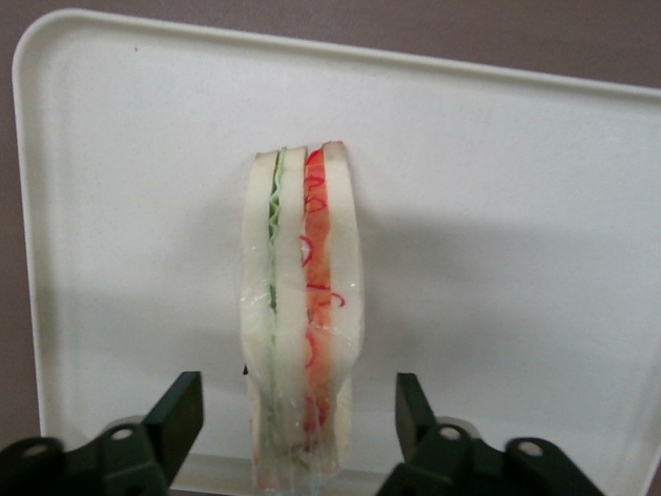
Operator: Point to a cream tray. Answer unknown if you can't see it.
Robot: (497, 207)
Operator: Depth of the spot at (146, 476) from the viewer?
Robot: roughly 86 mm
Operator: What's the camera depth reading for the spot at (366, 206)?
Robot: roughly 218 mm
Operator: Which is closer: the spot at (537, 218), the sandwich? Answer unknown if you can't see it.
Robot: the sandwich
